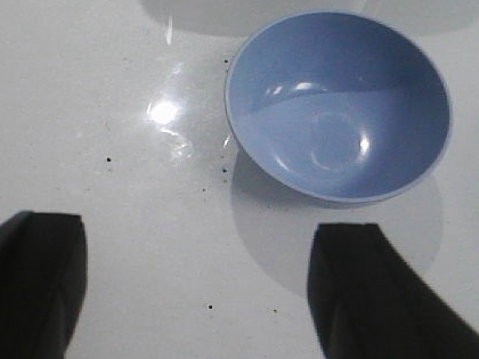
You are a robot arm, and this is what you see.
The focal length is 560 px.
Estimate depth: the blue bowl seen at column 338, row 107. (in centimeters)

39.5 centimeters

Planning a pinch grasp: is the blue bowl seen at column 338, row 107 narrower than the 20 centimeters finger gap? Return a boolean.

True

